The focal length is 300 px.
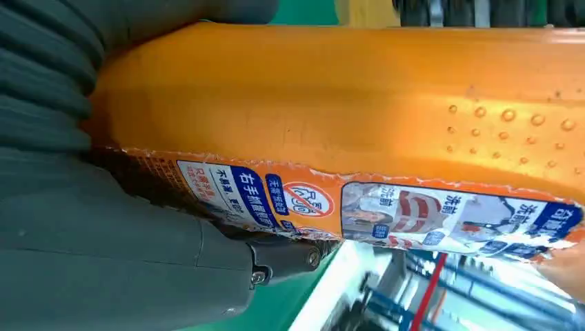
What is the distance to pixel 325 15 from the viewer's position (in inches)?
17.36

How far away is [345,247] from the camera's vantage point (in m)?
0.80
